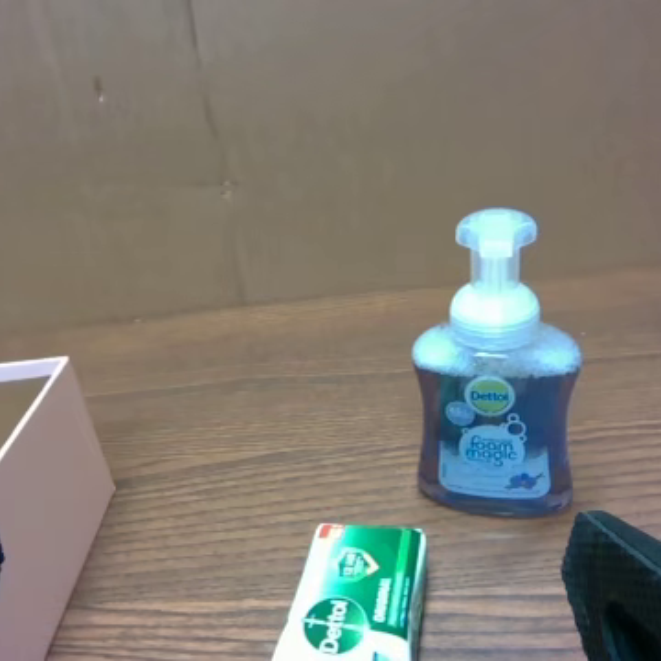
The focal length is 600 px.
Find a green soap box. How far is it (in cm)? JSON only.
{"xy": [357, 593], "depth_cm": 26.0}
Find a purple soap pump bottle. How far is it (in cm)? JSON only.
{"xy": [496, 390], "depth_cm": 28.3}
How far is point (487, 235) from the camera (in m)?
0.267
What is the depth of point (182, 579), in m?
0.324
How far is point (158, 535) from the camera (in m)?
0.357
